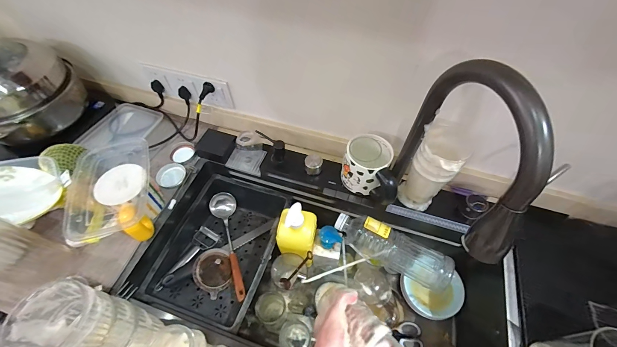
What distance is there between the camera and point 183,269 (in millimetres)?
602

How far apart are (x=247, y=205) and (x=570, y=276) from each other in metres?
0.732

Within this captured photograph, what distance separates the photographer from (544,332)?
1.599 ft

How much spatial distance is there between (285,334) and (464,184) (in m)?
0.553

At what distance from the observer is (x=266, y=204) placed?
0.709m

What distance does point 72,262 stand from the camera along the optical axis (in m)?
0.531

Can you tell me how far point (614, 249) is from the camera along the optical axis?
0.554 meters

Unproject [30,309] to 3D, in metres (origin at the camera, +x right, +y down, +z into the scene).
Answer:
(-0.305, 0.149, 0.298)

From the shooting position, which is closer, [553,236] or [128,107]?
[553,236]

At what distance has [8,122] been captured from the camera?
21.23 inches

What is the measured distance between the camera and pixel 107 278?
1.686ft

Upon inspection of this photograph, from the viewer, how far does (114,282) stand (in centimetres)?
51.5

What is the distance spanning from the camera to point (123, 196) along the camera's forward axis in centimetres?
52.0

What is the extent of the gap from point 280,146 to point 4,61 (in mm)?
613

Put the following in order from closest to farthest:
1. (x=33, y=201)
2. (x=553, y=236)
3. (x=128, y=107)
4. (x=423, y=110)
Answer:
(x=423, y=110) → (x=33, y=201) → (x=553, y=236) → (x=128, y=107)

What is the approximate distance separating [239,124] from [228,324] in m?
0.465

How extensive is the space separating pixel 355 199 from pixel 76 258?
0.573 meters

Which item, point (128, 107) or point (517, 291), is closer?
point (517, 291)

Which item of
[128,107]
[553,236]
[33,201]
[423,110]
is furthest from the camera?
[128,107]

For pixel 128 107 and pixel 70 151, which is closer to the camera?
pixel 70 151

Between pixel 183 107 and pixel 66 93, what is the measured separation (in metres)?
0.243

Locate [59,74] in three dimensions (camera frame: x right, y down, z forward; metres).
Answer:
(-0.603, -0.240, 0.659)

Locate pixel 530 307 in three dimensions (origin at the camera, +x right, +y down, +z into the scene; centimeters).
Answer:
(42.6, 25.7, 52.2)
